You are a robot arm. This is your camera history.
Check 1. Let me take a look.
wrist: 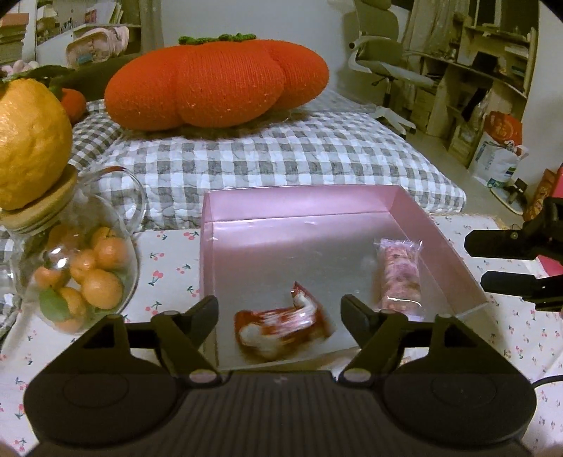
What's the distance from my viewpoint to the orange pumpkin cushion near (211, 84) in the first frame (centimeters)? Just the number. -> 24.6
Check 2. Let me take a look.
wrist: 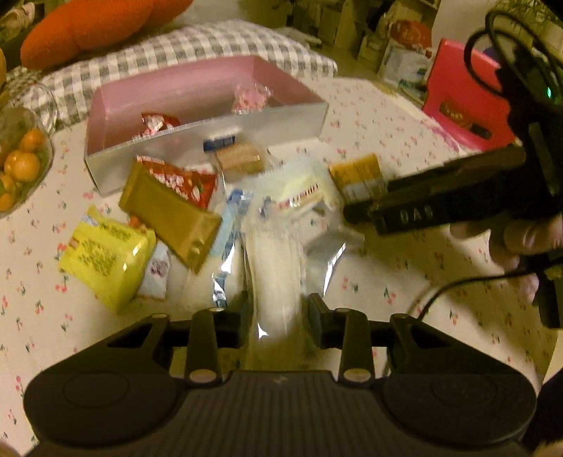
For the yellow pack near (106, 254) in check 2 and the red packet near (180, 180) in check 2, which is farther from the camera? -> red packet
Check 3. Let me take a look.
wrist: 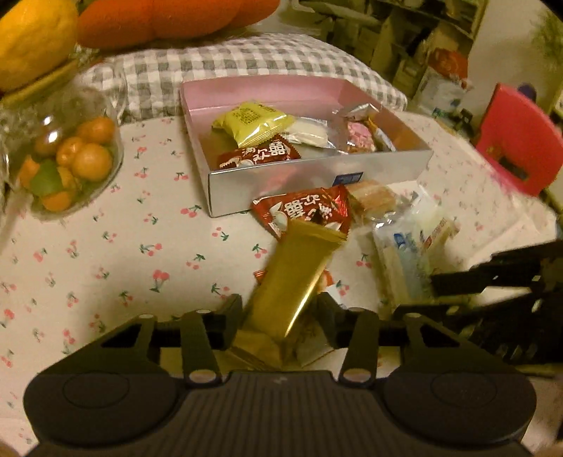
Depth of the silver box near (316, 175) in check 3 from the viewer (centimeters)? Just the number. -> 21.0
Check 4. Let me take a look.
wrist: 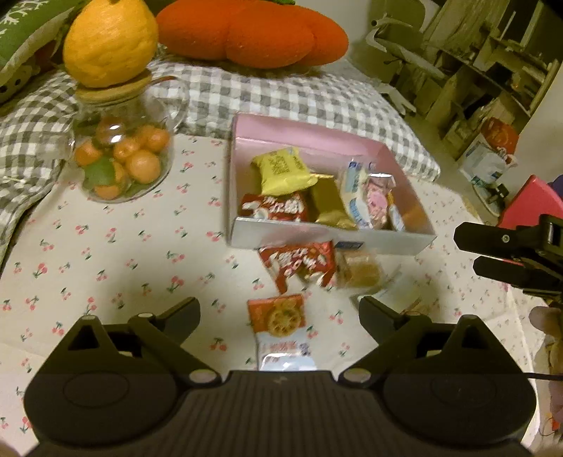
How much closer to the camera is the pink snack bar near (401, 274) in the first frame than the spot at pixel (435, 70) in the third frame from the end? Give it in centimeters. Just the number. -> 19.7
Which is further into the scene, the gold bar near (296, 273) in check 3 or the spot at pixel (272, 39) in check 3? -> spot at pixel (272, 39) in check 3
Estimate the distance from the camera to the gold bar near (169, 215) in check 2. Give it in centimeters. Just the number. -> 16.9
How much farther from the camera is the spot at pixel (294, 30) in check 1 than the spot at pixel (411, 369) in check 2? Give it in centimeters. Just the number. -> 145.6
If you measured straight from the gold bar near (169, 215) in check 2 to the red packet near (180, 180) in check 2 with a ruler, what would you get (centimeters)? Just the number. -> 3.6
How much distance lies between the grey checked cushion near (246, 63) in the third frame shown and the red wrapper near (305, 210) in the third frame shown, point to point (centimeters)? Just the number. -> 26.3
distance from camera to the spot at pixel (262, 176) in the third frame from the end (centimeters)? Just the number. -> 21.0
